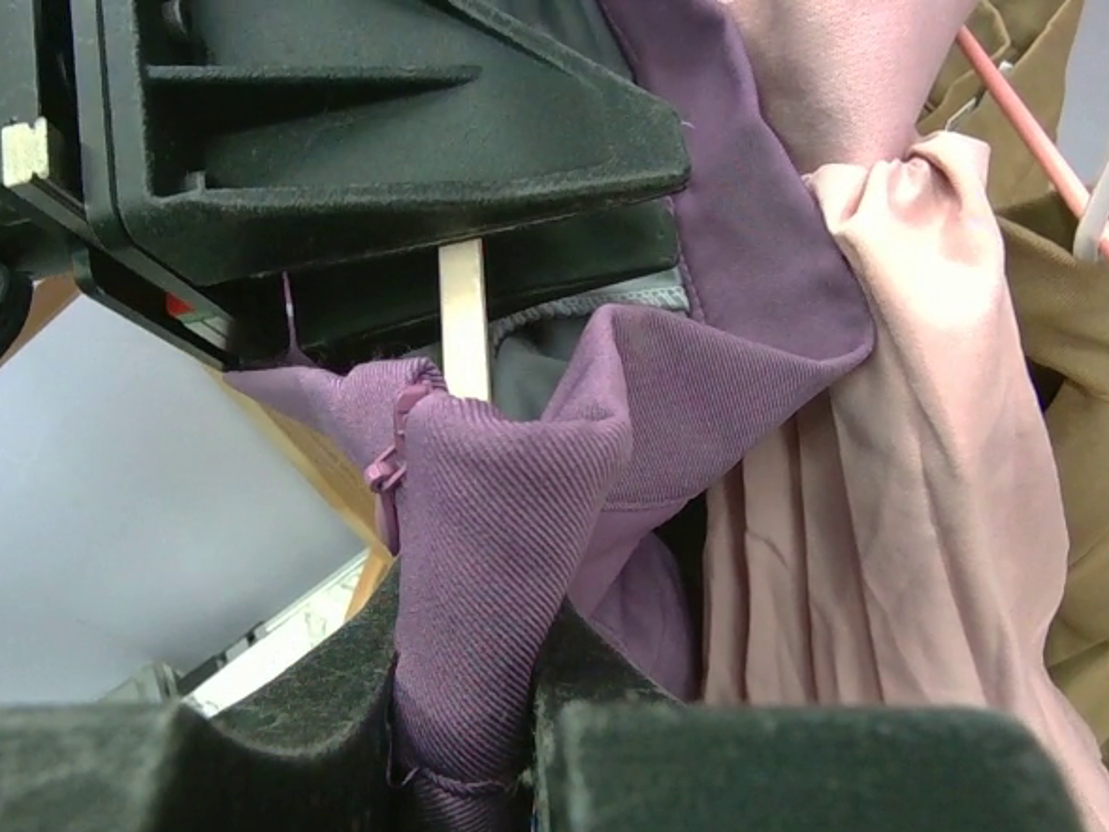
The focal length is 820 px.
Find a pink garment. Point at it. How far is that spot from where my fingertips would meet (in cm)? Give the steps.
Where the fingertips would meet: at (483, 561), depth: about 14.9 cm
Pink garment: at (887, 535), depth: about 16.0 cm
Ahead = object depth - fingertip depth = 16.0 - 14.9 = 1.1 cm
Right of the fingertips: about 7.9 cm
Down from the fingertips: about -0.3 cm
Distance = sqrt(ahead^2 + right^2 + down^2) = sqrt(1.1^2 + 7.9^2 + (-0.3)^2) = 8.0 cm
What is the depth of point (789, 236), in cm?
16.0
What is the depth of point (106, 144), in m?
0.112
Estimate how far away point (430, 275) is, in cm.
15.3
